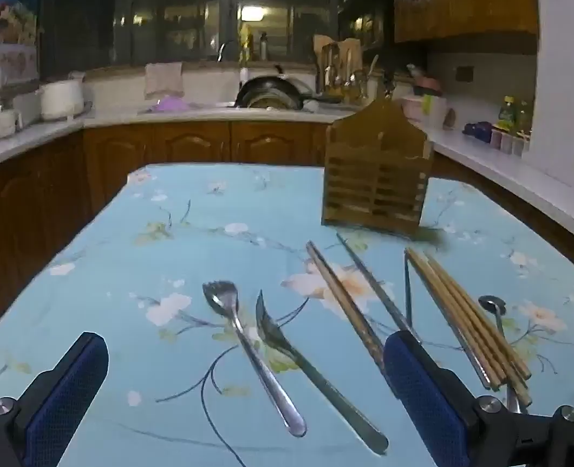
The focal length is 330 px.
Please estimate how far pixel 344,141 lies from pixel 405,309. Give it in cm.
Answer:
27cm.
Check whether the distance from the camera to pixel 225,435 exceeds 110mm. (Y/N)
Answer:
Y.
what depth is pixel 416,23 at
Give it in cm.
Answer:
160cm.
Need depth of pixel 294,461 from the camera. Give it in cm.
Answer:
19cm.
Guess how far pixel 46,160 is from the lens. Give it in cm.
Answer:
113cm.
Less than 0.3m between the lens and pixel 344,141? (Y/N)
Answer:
N.
